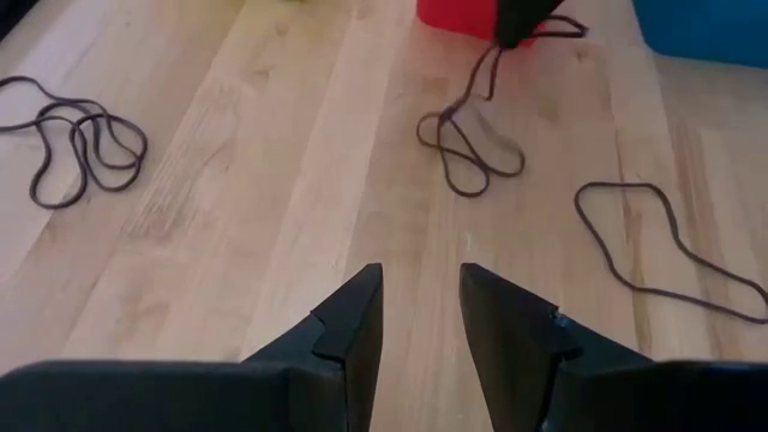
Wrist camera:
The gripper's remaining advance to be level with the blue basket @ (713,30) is 27.1 centimeters.
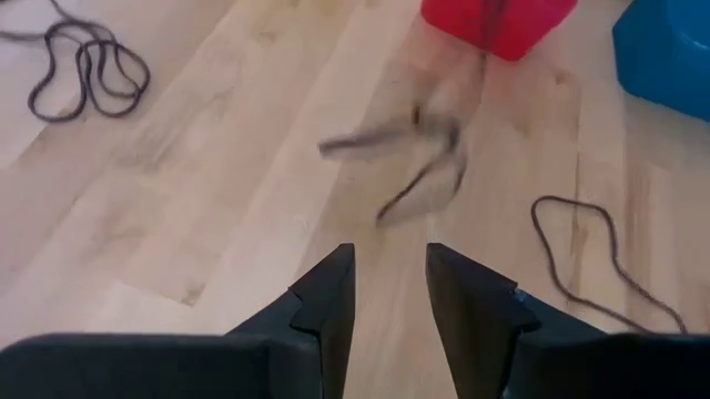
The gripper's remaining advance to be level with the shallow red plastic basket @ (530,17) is 24.4 centimeters.
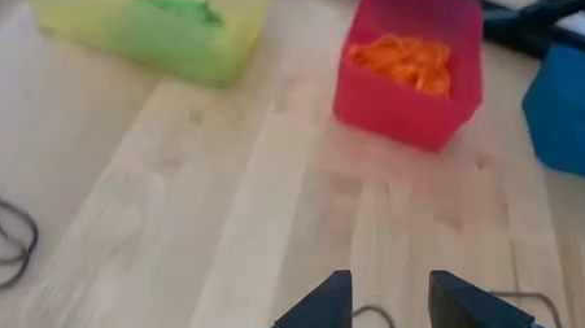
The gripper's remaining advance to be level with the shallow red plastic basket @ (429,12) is 42.1 centimeters.
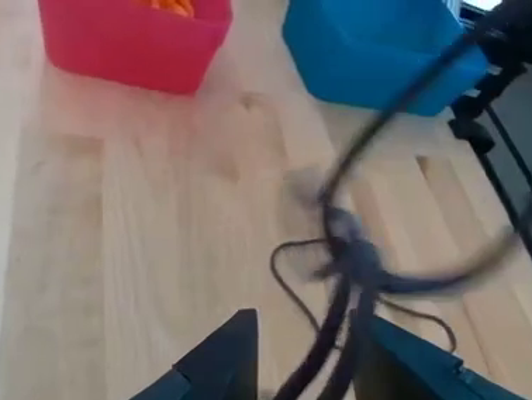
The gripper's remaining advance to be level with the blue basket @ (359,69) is 33.2 centimeters.
